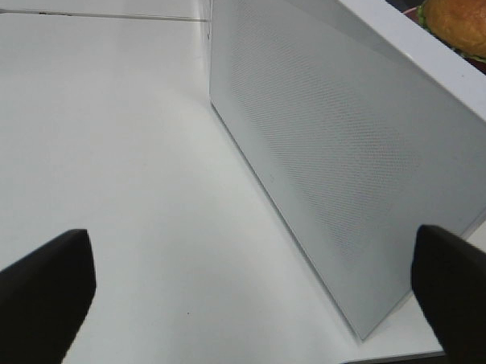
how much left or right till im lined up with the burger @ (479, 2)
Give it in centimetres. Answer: 22.9 to the right
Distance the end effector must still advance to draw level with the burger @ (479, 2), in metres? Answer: 0.325
